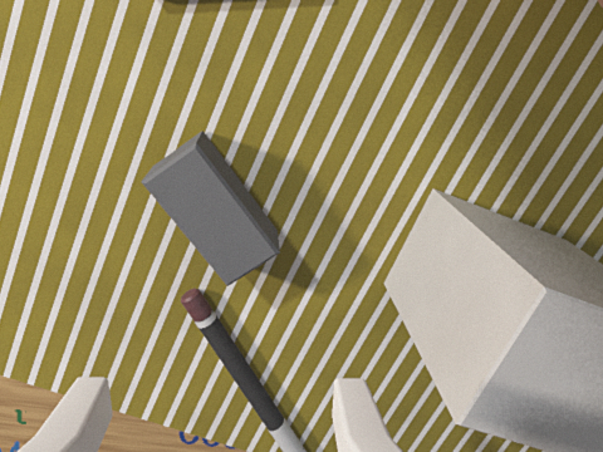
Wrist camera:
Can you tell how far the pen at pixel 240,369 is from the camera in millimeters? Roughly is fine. Approximately 222 mm
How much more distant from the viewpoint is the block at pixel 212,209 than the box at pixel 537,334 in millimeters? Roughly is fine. Approximately 44 mm
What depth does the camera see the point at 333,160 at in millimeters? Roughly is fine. Approximately 200 mm
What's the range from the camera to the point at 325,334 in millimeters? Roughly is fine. Approximately 229 mm
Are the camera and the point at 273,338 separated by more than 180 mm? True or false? True
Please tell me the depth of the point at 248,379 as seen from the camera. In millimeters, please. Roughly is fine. Approximately 224 mm
